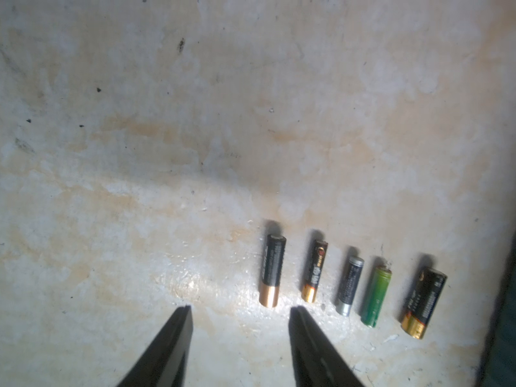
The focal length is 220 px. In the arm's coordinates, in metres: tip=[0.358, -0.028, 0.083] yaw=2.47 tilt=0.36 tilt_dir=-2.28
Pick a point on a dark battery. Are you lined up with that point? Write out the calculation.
Dark battery: at (431, 282)
Where the gripper would land: (245, 255)
Error right in the picture ~ 0.133 m
Error up in the picture ~ -0.016 m
Picture right, in the arm's axes = (cos(yaw), sin(yaw)) = (cos(2.47), sin(2.47)) = (-0.783, 0.622)
Picture up, in the arm's axes = (-sin(yaw), cos(yaw)) = (-0.622, -0.783)
Move = error right * picture right + error up * picture up = 0.133 * (-0.783, 0.622) + (-0.016) * (-0.622, -0.783) = (-0.094, 0.095) m
Target = tip + move = (0.358, -0.028) + (-0.094, 0.095) = (0.264, 0.067) m
Distance to move = sqrt((-0.094)**2 + 0.095**2) = 0.134 m
Lined up (within 0.02 m)? 0.134 >= 0.02, so no
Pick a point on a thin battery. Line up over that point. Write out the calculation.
Thin battery: at (353, 270)
Where the gripper would land: (245, 255)
Error right in the picture ~ 0.078 m
Error up in the picture ~ -0.008 m
Picture right, in the arm's axes = (cos(yaw), sin(yaw)) = (cos(2.47), sin(2.47)) = (-0.783, 0.622)
Picture up, in the arm's axes = (-sin(yaw), cos(yaw)) = (-0.622, -0.783)
Move = error right * picture right + error up * picture up = 0.078 * (-0.783, 0.622) + (-0.008) * (-0.622, -0.783) = (-0.056, 0.055) m
Target = tip + move = (0.358, -0.028) + (-0.056, 0.055) = (0.302, 0.027) m
Distance to move = sqrt((-0.056)**2 + 0.055**2) = 0.078 m
Lined up to begin with (within 0.02 m)? 0.078 >= 0.02, so no
